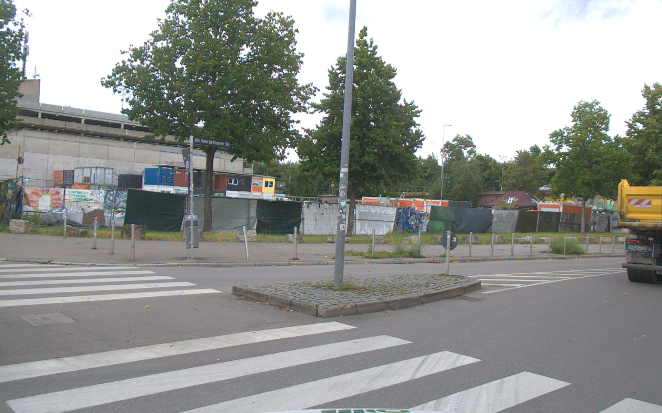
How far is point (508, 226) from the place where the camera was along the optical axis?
43.9 metres

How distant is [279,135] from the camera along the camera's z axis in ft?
78.6

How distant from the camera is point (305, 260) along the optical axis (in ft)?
53.1

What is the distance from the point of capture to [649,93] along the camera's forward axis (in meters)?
46.5

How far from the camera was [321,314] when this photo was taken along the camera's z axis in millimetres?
8171

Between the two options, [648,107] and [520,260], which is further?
[648,107]

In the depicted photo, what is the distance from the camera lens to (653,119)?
1782 inches

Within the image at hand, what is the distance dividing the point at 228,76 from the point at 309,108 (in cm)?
481

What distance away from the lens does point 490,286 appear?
12.8 metres

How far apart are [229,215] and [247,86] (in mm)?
9150

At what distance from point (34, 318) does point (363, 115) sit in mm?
21596

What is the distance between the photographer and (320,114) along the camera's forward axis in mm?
29358

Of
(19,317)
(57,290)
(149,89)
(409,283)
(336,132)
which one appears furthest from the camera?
(336,132)

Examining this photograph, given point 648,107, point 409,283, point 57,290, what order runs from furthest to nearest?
point 648,107
point 409,283
point 57,290

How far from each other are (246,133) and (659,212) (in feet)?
47.7

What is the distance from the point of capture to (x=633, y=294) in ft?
41.4

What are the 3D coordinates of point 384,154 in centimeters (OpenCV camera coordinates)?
(237, -226, 2708)

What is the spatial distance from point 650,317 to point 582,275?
7.40 m

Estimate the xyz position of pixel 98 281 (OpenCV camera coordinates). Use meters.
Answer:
(-4.69, 1.47, 10.99)

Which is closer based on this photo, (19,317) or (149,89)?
(19,317)

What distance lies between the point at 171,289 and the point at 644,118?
46.3 meters

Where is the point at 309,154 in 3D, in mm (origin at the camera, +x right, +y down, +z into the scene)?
(-1398, -2460, 29191)

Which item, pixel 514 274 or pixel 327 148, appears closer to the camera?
pixel 514 274
